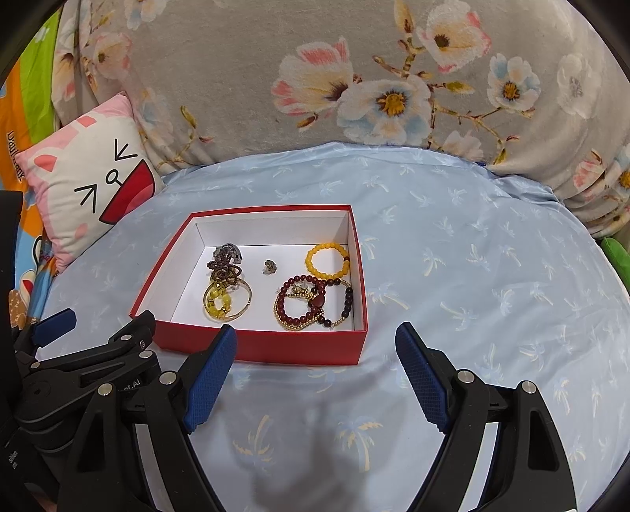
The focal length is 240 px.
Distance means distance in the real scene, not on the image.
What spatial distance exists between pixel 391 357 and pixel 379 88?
20.20 inches

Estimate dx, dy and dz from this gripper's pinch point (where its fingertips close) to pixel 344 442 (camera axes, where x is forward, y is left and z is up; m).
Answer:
(0.039, -0.023, -0.116)

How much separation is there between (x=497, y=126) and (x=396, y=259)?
49.0 cm

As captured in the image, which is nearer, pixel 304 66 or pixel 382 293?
pixel 382 293

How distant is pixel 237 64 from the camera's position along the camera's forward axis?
0.368 meters

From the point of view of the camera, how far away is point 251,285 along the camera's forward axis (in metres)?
0.304

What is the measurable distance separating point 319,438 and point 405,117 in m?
0.609

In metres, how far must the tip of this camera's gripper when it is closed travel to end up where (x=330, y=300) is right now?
0.154

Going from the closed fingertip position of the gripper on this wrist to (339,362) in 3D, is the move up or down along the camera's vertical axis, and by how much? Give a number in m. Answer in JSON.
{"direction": "down", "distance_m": 0.056}

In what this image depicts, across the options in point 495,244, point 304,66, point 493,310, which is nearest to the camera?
point 493,310

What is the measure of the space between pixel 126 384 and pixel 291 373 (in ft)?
0.542

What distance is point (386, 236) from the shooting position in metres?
0.360

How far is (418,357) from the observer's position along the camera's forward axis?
0.086 meters

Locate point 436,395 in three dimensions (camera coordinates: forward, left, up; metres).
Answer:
(0.068, -0.041, -0.045)

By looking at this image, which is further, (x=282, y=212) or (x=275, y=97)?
(x=275, y=97)

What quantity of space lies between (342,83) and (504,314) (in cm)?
51.8

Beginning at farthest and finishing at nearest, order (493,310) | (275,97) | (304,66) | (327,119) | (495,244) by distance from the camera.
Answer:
1. (327,119)
2. (275,97)
3. (304,66)
4. (495,244)
5. (493,310)

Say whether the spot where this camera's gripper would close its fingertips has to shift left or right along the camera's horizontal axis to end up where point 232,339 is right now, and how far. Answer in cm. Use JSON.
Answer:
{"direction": "left", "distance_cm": 4.2}

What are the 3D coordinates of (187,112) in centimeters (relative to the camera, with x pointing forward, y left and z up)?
(45.3, 31.9, 37.6)

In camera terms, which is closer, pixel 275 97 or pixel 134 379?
pixel 134 379

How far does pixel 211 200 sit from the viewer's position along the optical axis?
463 millimetres

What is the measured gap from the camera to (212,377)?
3.21 inches

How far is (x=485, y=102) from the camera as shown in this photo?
0.372 m

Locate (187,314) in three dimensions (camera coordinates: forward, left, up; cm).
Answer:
(27.1, 16.1, -6.3)

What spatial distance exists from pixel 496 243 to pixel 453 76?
1.227 feet

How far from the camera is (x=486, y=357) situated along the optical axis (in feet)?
0.686

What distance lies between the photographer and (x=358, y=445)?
0.541ft
